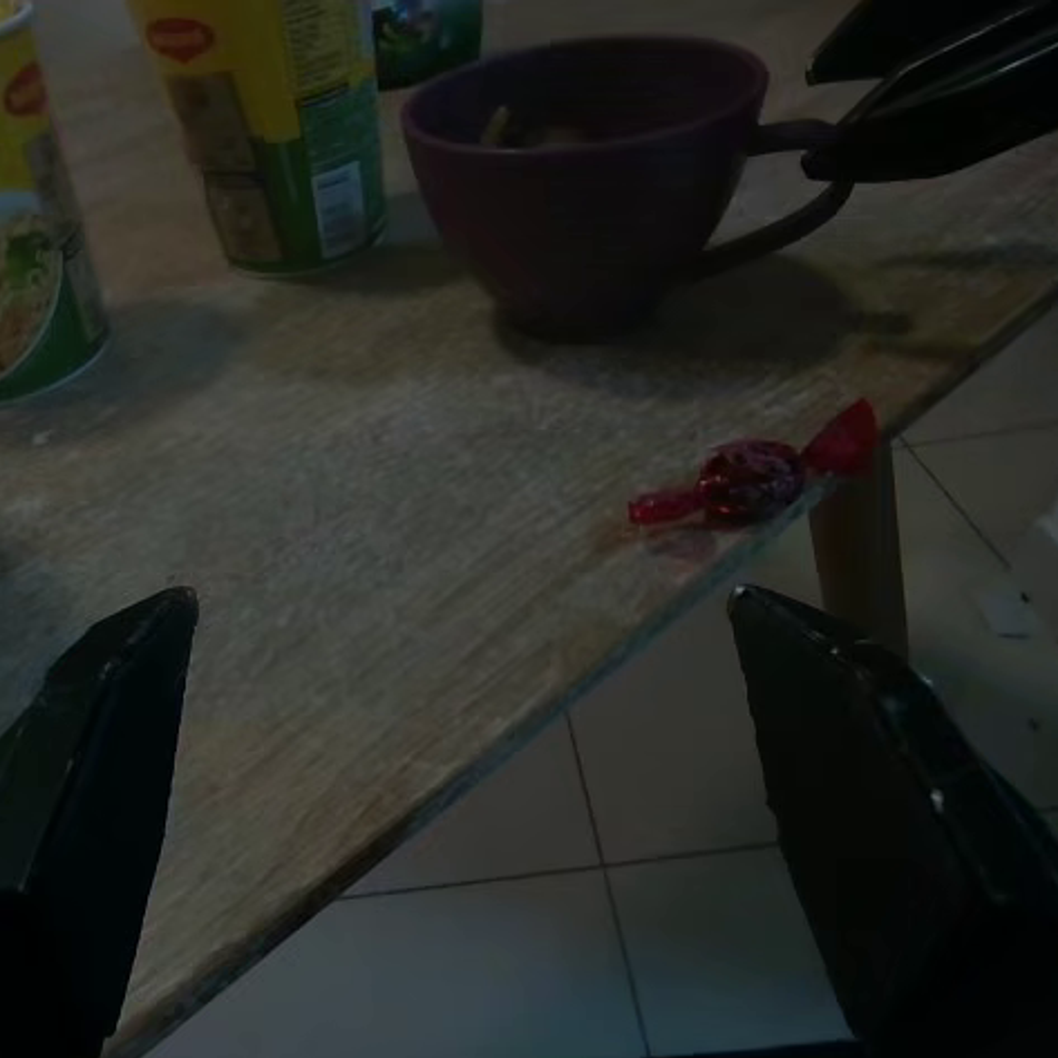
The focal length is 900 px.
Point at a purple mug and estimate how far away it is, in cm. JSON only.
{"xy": [578, 233], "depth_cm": 24.7}
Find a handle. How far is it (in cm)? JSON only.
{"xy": [801, 135], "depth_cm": 24.4}
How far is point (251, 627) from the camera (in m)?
0.211
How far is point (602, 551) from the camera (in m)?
0.214
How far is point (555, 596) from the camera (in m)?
0.206
